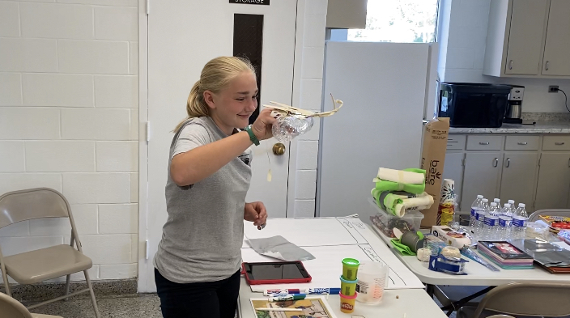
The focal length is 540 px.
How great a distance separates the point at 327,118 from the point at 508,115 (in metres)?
2.43

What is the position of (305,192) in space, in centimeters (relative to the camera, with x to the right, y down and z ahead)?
(14, 23, 368)

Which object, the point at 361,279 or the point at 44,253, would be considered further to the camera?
the point at 44,253

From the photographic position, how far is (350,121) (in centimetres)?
377

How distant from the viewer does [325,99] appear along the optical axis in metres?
3.72

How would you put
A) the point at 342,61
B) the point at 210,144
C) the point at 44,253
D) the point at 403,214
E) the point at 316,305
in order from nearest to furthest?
the point at 210,144
the point at 316,305
the point at 403,214
the point at 44,253
the point at 342,61

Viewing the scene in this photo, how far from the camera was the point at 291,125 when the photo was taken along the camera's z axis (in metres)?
1.67

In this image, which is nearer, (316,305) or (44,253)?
(316,305)

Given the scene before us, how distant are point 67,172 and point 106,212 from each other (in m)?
0.35

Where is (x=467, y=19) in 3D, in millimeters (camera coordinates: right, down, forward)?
(1744, -1333, 5165)

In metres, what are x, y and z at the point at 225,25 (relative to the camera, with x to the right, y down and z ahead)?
(-0.37, -0.84, 3.33)

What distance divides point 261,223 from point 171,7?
1768 mm

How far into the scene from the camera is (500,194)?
5.01m

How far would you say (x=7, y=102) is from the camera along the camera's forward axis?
3.13 metres

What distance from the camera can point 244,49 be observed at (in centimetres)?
340

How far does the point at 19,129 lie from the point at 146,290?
131cm

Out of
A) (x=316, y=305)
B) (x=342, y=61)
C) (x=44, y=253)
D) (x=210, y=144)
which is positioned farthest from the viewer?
(x=342, y=61)

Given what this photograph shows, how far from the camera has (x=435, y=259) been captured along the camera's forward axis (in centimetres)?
217

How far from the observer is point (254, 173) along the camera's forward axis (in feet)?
11.6

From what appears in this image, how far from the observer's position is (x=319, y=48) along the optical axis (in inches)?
138

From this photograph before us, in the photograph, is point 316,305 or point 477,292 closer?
point 316,305

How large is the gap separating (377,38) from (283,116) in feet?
12.5

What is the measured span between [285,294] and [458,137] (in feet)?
11.1
